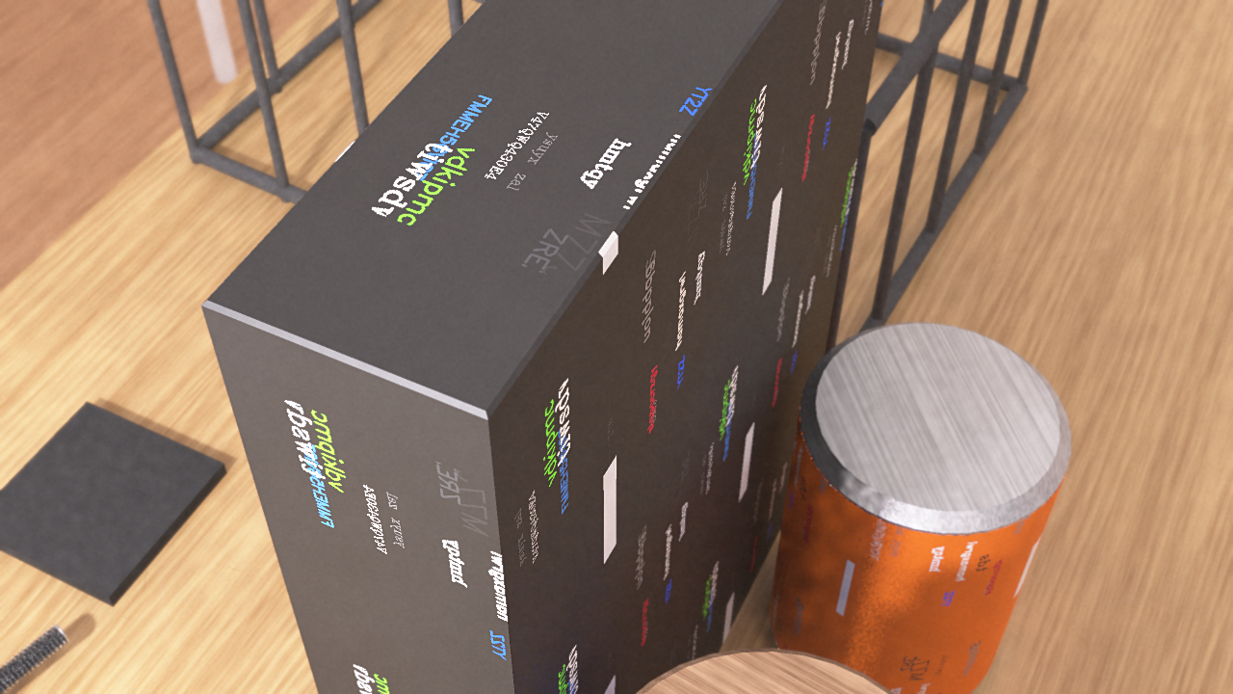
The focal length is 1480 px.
(1) What distance is the can at column 915, row 504 from the camera at?
Solution: Along the camera's viewing axis, the can at column 915, row 504 is 38.2 cm out.
(2) The tile at column 102, row 501 and the spot at column 826, row 140: which one is nearer to the camera?
Solution: In the depth comparison of the tile at column 102, row 501 and the spot at column 826, row 140, the closer one is the spot at column 826, row 140.
(3) Measured from the camera, is the spot at column 501, row 228 farther than the spot at column 691, row 500? True or false?
Solution: false
(4) Give the depth of the spot at column 825, row 364 relative to the camera.
Solution: Seen from the camera, the spot at column 825, row 364 lies at a depth of 41.5 cm.
(5) depth from camera for the spot at column 1011, row 376
Solution: Relative to the camera, the spot at column 1011, row 376 sits at a depth of 41.1 cm.
(6) Can you tell how far the spot at column 691, row 481 is from the camera?
Solution: Seen from the camera, the spot at column 691, row 481 lies at a depth of 35.4 cm.
(7) Estimate the distance from the camera to the spot at column 160, row 487.
Solution: The camera sees the spot at column 160, row 487 at a depth of 51.3 cm.
